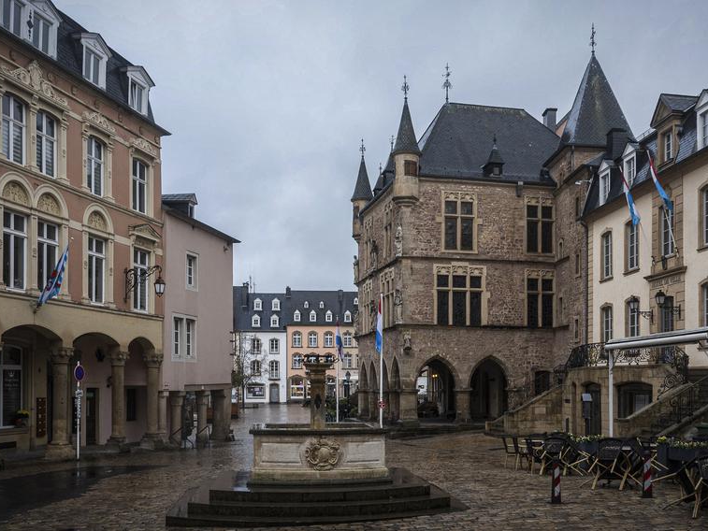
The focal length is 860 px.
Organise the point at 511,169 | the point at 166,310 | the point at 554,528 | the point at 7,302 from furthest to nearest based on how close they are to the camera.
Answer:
the point at 511,169, the point at 166,310, the point at 7,302, the point at 554,528

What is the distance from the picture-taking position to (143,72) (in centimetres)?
3095

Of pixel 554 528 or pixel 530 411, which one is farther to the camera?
pixel 530 411

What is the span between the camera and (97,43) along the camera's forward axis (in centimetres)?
2774

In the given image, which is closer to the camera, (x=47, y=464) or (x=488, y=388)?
(x=47, y=464)

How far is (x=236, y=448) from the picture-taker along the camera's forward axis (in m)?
31.3

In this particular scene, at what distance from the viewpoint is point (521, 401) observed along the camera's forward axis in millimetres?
40838

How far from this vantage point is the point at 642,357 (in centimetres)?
2708

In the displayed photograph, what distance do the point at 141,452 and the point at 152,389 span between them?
2.78 m

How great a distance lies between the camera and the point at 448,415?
146 ft

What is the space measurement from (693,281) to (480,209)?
16471mm

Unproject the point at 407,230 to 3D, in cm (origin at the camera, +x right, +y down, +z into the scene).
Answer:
(254, -167, 4077)

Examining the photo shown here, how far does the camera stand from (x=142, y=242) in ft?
99.4

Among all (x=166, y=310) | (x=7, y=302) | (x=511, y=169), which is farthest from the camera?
(x=511, y=169)

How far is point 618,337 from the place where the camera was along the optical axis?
1247 inches

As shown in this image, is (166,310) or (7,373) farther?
(166,310)

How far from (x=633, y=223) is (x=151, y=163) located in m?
17.1

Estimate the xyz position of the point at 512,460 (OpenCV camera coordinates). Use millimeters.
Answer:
(4174, 5118, 22432)

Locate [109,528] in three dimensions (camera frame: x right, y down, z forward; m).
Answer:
(-3.59, 3.87, 12.70)

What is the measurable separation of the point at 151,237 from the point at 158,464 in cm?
937

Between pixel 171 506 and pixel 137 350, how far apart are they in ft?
57.1

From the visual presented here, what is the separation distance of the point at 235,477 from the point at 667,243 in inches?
713

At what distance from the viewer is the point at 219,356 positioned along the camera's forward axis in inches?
1417
